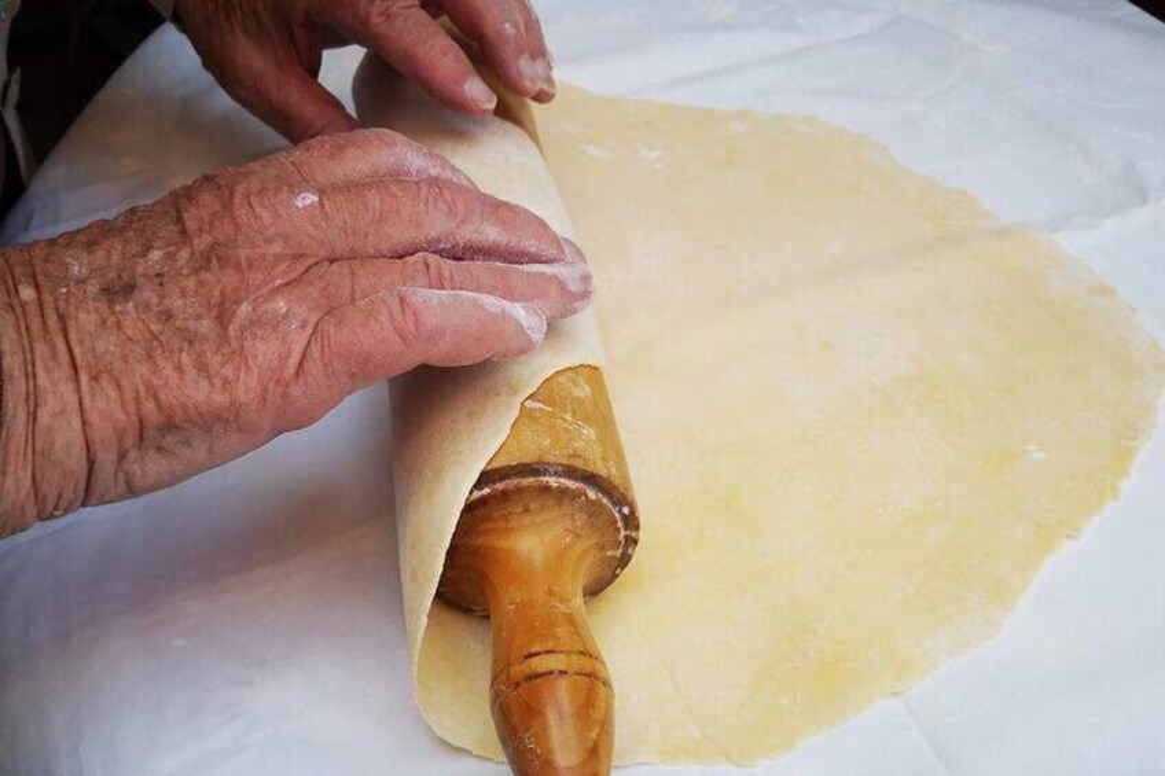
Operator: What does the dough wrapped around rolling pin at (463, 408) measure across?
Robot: 3.0 inches.
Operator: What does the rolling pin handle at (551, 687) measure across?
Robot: 1.5 inches.
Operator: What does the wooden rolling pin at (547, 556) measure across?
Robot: 2.5 inches.
